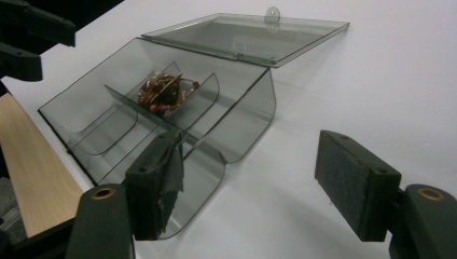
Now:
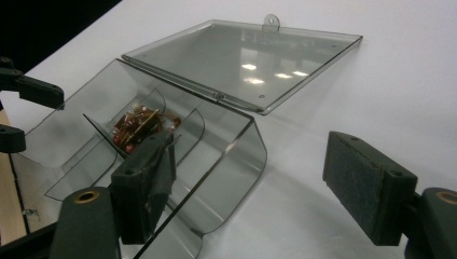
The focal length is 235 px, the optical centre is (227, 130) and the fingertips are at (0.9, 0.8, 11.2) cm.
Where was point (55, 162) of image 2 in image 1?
[75, 127]
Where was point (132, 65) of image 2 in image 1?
[153, 41]
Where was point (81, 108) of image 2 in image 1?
[103, 78]
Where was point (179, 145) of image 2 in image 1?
[196, 108]
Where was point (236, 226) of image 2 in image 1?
[251, 161]
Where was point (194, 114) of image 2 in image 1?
[211, 79]
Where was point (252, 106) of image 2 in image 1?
[267, 60]
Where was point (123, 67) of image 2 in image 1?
[142, 45]
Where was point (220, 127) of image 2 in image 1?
[234, 90]
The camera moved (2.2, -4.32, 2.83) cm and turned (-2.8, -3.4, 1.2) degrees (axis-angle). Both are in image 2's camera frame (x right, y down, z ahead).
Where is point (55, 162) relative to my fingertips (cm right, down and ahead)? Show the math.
Same point in image 1: (75, 127)
Lens distortion: small
Without the rotation = (75, 127) rotated by (2.8, 3.4, -1.2) degrees = (94, 119)
Parallax in y = 119 - 162 = -43 px
Pixels from centre = 119 - 130 = -11 px
Depth = (focal length * move down - pixels from centre * move ahead) / parallax = (235 * (-4.32) - (-11) * 2.83) / (-43) = (-1015.2 - (-31.13)) / (-43) = -984.07 / (-43) = 22.9 cm
Right of the camera ≈ -16.9 cm
Down from the camera ≈ 3.2 cm
Offset = (right, down, depth) - fingertips = (-16.9, 3.2, 22.9) - (0.9, 0.8, 11.2) = (-17.8, 2.4, 11.7) cm
Would closing now pinch that exact spot? no
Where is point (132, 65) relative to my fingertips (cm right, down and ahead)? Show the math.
Same point in image 1: (153, 41)
Lens distortion: small
Without the rotation = (153, 41) rotated by (2.8, 3.4, -1.2) degrees = (165, 31)
Parallax in y = 31 - 65 = -34 px
Pixels from centre = 31 - 130 = -99 px
Depth = (focal length * move down - pixels from centre * move ahead) / parallax = (235 * (-4.32) - (-99) * 2.83) / (-34) = (-1015.2 - (-280.17)) / (-34) = -735.03 / (-34) = 21.6 cm
Right of the camera = (x - centre x) * depth / focal length = (132 - 227) * 21.6 / 235 = -8.7 cm
Down from the camera = (y - centre y) * depth / focal length = (65 - 130) * 21.6 / 235 = -6.0 cm
Offset = (right, down, depth) - fingertips = (-8.7, -6.0, 21.6) - (0.9, 0.8, 11.2) = (-9.6, -6.8, 10.4) cm
Would closing now pinch that exact spot? no
